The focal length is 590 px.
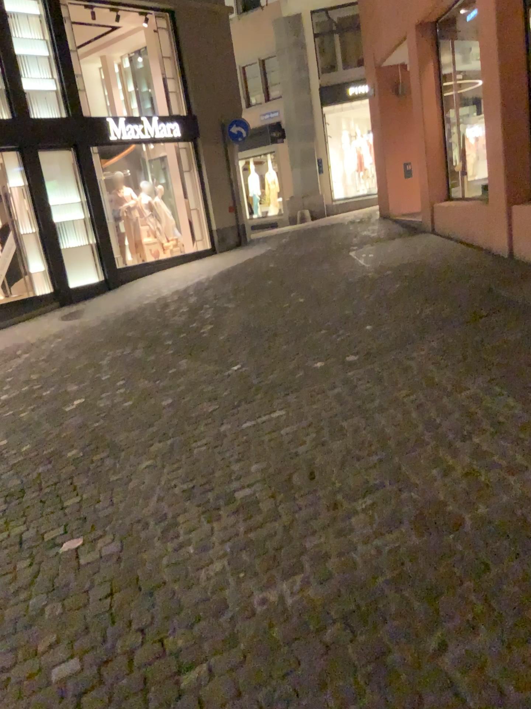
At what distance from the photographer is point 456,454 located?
2.80 metres

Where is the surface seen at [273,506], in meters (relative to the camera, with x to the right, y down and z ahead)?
(0.04, 0.74, 2.73)

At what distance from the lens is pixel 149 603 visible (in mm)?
2252

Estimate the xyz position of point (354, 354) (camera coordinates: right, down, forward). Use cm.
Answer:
(69, 6, 455)

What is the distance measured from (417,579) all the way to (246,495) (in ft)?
3.52

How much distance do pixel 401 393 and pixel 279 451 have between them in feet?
2.92

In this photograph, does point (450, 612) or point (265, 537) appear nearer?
point (450, 612)

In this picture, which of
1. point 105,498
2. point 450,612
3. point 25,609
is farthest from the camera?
point 105,498

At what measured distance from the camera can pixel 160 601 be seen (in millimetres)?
2254

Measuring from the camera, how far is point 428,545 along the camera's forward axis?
2191mm

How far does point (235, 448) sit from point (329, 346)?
1.68 metres

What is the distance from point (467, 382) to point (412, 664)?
216 cm

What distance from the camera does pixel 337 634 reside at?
1.87m

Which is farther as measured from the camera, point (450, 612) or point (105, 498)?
point (105, 498)

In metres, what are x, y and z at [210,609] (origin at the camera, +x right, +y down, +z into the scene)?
(-0.20, 0.95, 2.13)

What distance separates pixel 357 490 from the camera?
8.86 feet

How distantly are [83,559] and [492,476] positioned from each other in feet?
6.10

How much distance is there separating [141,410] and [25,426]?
1106 mm

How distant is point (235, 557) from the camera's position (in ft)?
7.93

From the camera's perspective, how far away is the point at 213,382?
4.86 meters

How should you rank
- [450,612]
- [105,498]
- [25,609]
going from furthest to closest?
[105,498] > [25,609] > [450,612]

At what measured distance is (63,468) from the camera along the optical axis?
3863 millimetres
